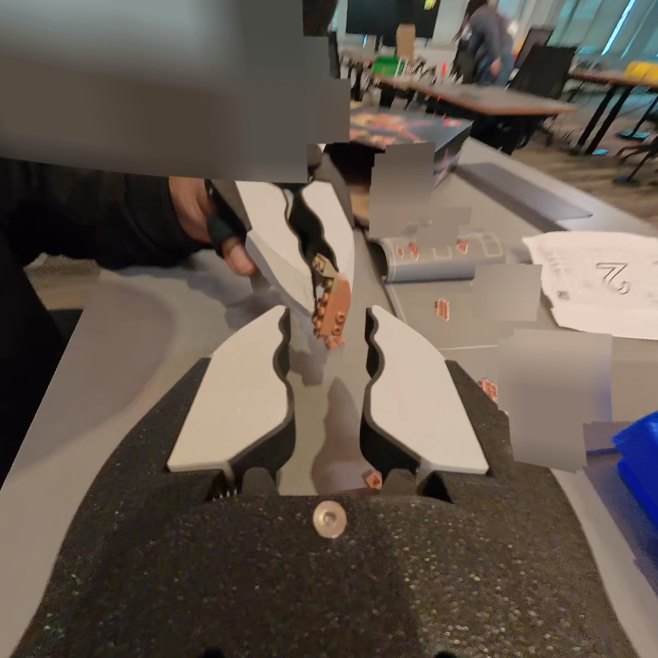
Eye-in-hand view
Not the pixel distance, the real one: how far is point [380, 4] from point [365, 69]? Around 1.98 m, point to point.
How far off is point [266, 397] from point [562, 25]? My estimate is 8.10 m.
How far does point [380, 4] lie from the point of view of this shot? Roughly 4.22 m.
